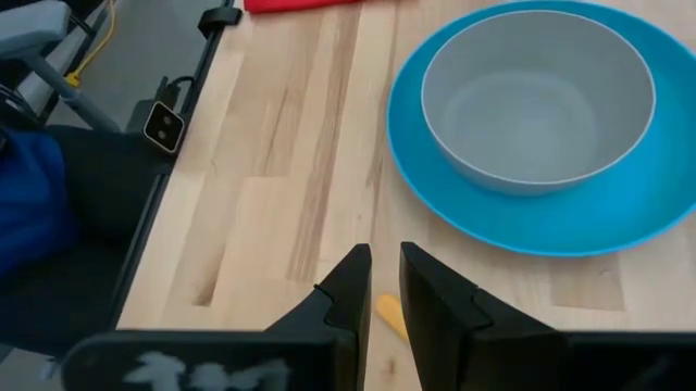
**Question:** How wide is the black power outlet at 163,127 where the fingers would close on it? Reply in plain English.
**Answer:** Around 4.1 cm, I'd say.

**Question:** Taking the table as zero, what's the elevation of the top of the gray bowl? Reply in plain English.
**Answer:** Its top is 6.5 cm up.

